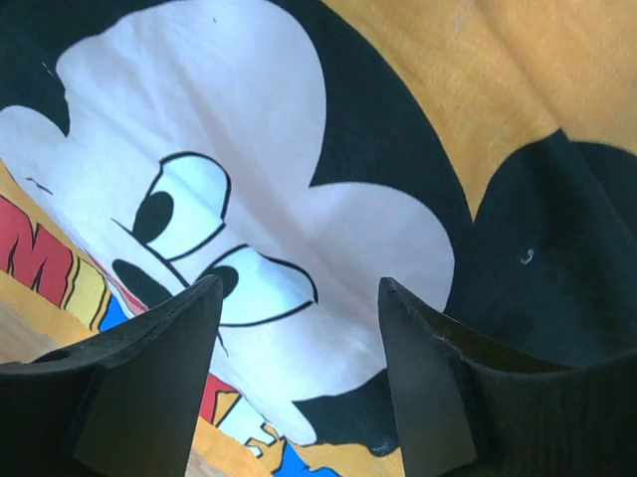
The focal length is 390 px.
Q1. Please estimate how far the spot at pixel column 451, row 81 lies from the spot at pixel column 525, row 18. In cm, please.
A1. 3.2 cm

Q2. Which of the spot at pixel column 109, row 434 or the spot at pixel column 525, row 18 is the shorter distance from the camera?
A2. The spot at pixel column 109, row 434

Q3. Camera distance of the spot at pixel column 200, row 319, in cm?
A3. 12.2 cm

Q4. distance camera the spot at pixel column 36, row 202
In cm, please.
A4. 22.0 cm

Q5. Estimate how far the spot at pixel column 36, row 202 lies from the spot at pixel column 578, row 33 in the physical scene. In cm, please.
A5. 27.3 cm

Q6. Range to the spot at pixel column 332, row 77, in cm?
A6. 14.9 cm

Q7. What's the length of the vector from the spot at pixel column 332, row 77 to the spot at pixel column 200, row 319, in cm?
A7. 10.2 cm

